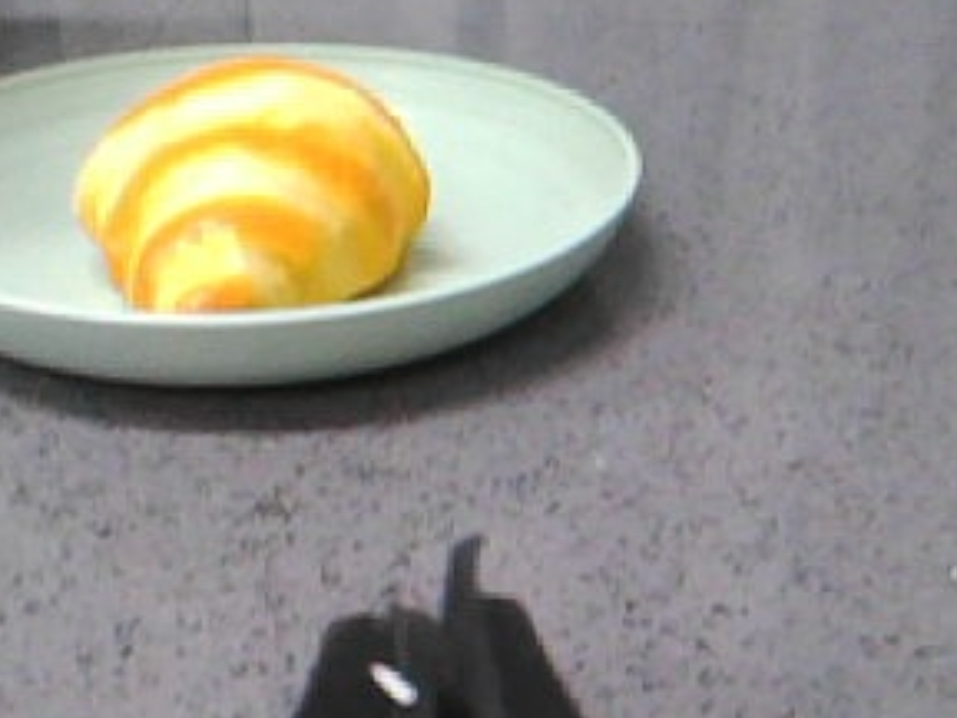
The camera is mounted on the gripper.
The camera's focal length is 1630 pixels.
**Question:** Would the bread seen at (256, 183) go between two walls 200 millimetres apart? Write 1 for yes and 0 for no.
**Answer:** 1

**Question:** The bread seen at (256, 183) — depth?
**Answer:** Depth: 352 millimetres.

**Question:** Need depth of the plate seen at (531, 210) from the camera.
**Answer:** Close to 430 millimetres.

